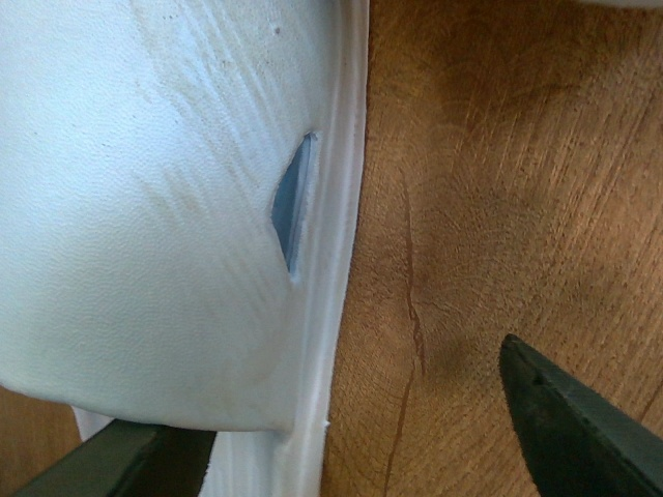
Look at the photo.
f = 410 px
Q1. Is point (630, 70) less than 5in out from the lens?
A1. Yes.

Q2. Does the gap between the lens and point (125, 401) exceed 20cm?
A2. No.

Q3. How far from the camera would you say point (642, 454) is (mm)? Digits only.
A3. 64

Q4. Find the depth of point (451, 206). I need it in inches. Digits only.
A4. 4.2

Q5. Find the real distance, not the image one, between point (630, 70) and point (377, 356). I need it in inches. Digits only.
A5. 3.7

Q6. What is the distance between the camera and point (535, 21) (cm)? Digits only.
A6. 9.0

